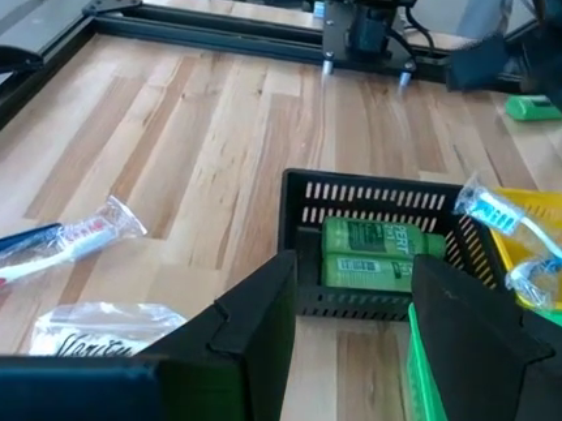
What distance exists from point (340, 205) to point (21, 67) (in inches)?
14.29

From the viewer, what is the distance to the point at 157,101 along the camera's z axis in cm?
48.1

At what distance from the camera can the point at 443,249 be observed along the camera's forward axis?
1.090 ft

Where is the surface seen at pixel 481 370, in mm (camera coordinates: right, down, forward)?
(34, 27, 69)

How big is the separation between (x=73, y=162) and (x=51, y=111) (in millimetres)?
90

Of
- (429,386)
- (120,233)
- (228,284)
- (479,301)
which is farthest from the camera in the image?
(120,233)

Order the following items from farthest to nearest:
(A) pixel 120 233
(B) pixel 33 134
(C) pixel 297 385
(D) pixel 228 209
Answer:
(B) pixel 33 134
(D) pixel 228 209
(A) pixel 120 233
(C) pixel 297 385

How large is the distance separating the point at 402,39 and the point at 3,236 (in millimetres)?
511

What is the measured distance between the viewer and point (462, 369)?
0.076m

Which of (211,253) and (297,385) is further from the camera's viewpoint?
(211,253)

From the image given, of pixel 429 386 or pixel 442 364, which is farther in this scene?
pixel 429 386

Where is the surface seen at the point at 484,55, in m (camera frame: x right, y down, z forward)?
(0.133, -0.102, 0.263)

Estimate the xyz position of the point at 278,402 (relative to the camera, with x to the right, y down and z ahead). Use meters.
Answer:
(0.000, 0.038, 0.084)

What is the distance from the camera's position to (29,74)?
1.512ft

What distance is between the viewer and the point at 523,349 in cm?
5.8

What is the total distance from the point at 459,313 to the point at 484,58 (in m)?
0.243

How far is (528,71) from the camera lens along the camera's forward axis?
259 millimetres

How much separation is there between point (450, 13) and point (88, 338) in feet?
11.802

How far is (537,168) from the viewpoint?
458mm

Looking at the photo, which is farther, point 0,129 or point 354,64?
point 354,64

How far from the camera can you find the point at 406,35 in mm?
651

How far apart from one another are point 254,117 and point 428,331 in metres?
0.409

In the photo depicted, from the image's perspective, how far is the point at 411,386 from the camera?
26.7 centimetres
